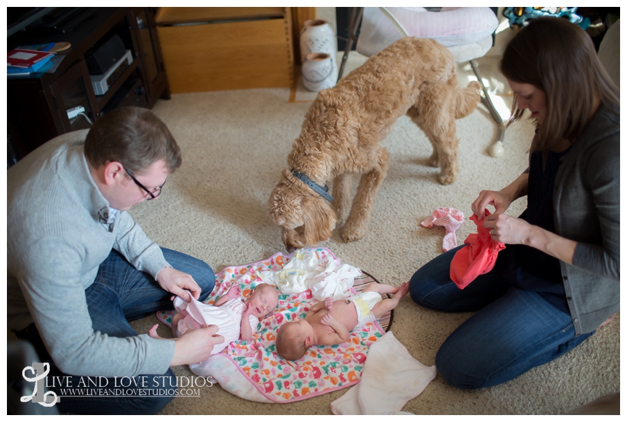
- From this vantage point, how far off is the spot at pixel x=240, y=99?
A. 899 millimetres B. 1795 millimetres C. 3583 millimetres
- C. 3583 millimetres
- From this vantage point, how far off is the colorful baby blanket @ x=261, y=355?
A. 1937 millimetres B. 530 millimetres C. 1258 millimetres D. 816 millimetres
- A. 1937 millimetres
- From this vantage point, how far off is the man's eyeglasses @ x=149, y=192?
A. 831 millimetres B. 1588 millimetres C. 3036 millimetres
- B. 1588 millimetres
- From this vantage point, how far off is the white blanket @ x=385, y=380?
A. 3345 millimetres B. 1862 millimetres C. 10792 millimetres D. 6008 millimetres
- B. 1862 millimetres
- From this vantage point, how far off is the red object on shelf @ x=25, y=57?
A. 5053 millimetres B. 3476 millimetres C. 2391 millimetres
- C. 2391 millimetres
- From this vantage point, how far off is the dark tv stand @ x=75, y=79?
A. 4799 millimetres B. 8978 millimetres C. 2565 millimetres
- C. 2565 millimetres
